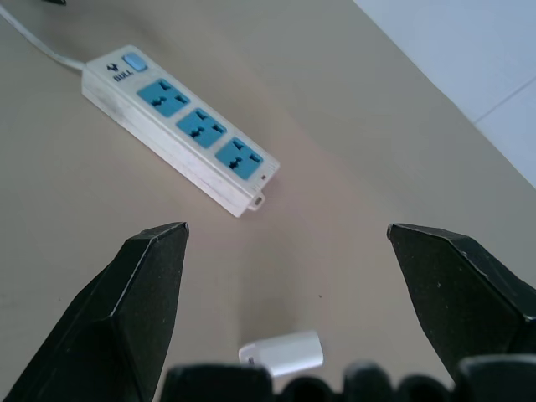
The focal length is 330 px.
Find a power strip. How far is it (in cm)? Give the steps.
Pixel: (127, 85)
Endpoints: (95, 59), (261, 191)
Apparent size = sqrt((261 - 95)**2 + (191 - 59)**2) = 212 px
Physical size ~ 17.4 cm
Distance from the camera = focal length * physical size / apparent size = 330 * 17.4 / 212 = 27.1 cm
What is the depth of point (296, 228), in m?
0.330
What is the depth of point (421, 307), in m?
0.085
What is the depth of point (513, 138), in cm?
56.3
